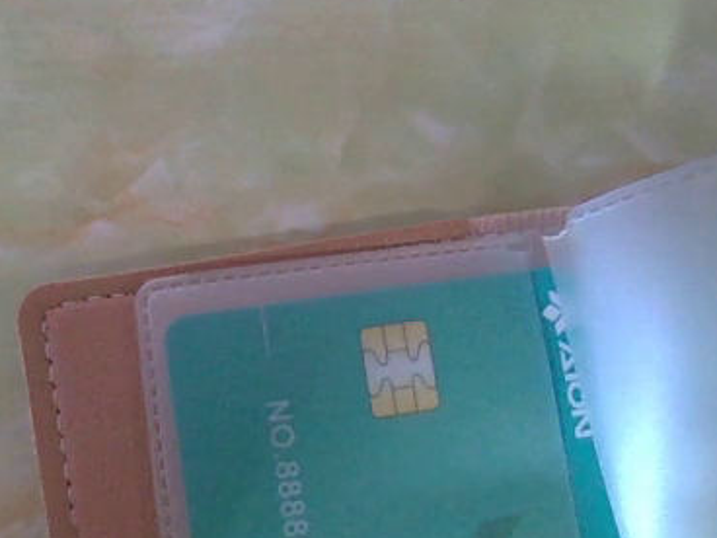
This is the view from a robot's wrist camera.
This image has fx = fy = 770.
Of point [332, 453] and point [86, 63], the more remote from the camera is point [86, 63].
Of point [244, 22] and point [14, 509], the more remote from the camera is point [244, 22].
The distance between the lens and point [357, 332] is 3.7 in.
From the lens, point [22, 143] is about 4.2 in away.
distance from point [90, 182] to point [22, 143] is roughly 0.4 in
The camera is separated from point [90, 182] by 4.2 in.
